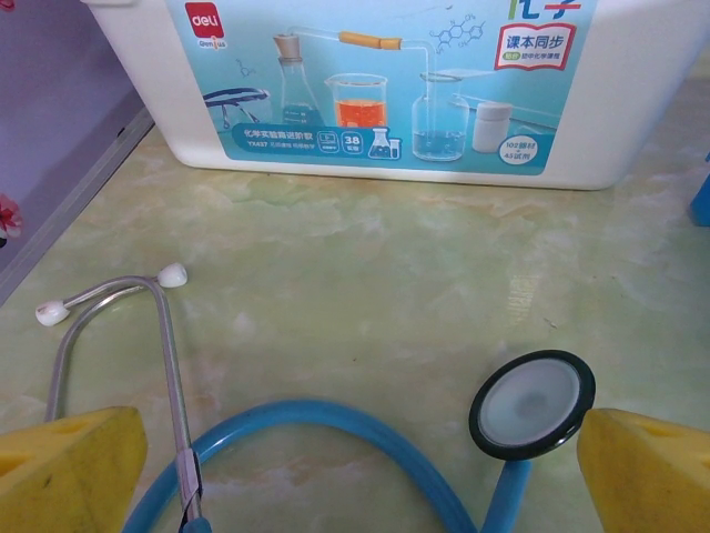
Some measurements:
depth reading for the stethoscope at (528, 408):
15 cm
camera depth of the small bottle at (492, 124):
21 cm
